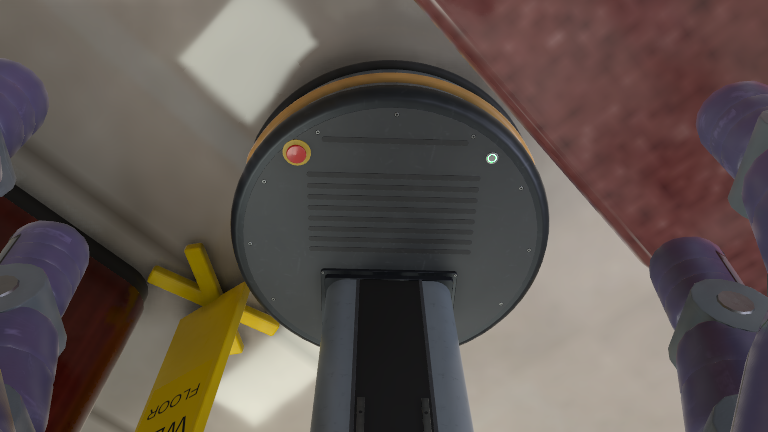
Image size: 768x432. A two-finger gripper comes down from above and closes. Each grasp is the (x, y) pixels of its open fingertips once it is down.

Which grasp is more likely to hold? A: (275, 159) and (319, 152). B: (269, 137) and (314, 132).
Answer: A

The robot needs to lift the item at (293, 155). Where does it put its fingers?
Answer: [[280, 147], [312, 157]]

